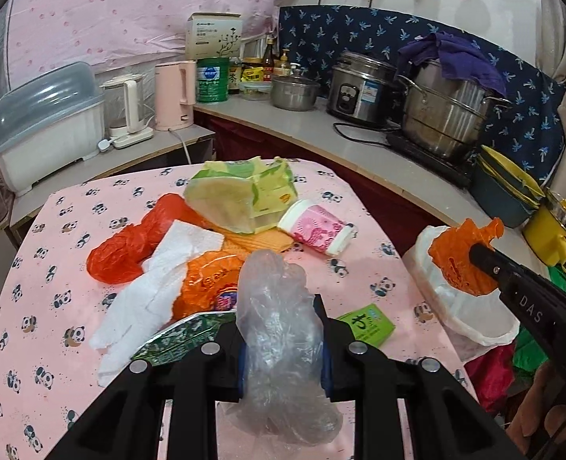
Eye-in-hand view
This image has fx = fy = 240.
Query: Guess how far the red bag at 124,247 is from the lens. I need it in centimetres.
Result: Approx. 24.3 centimetres.
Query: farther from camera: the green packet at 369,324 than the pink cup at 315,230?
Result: No.
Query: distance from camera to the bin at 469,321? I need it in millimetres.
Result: Approx. 235 millimetres.
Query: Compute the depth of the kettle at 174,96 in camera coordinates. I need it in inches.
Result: Approx. 25.8 inches.
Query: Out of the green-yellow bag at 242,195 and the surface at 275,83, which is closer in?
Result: The green-yellow bag at 242,195.
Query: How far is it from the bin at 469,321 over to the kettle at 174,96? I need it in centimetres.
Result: Approx. 92.1 centimetres.
